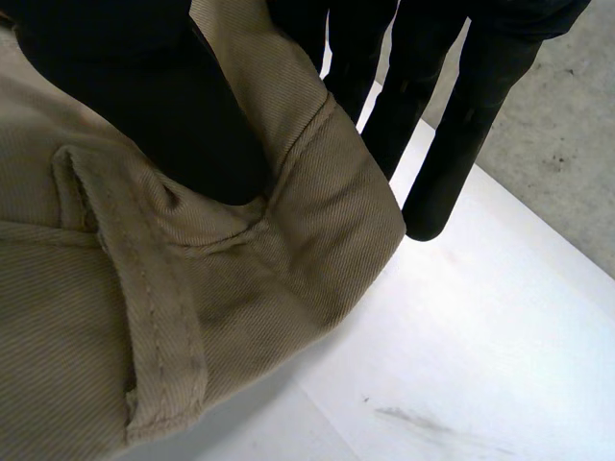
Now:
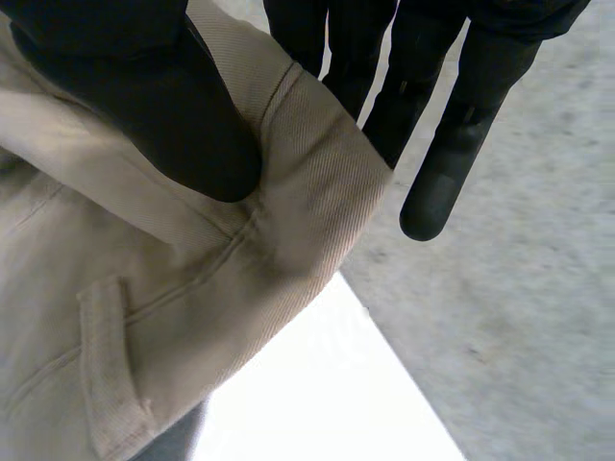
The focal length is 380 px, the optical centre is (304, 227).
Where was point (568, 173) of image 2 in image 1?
out of view
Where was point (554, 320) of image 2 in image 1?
out of view
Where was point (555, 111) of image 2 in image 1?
out of view
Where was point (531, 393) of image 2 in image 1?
out of view
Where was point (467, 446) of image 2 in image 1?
out of view
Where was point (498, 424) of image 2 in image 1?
out of view
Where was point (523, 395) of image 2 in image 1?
out of view
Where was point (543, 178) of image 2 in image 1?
out of view
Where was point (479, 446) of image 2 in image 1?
out of view
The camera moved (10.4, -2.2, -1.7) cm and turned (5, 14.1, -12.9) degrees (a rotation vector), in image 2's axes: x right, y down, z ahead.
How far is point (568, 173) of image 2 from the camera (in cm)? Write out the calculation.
Match in image 1: out of view, so can't triangulate
Estimated depth: about 51.4 cm
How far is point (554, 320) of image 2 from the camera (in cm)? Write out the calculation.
Match in image 1: out of view, so can't triangulate
Estimated depth: about 53.2 cm
